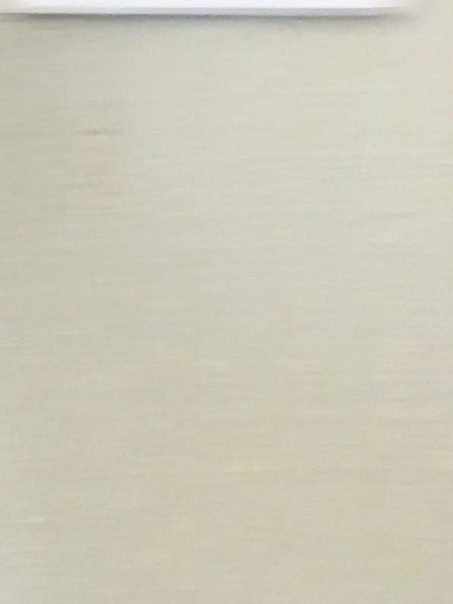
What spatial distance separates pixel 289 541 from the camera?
657 mm

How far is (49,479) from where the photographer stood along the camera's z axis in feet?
2.32

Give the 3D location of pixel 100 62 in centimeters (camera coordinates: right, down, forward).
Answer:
(-6, -12, 61)

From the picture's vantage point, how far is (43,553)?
2.38 feet

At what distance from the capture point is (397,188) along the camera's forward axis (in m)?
0.57

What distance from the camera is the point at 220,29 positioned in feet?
1.90

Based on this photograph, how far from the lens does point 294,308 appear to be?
612 millimetres

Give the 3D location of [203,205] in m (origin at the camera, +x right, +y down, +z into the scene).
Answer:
(-0.01, -0.05, 0.61)

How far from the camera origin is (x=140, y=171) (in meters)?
0.62

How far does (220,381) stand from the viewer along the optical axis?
64cm

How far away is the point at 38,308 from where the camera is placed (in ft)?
2.20
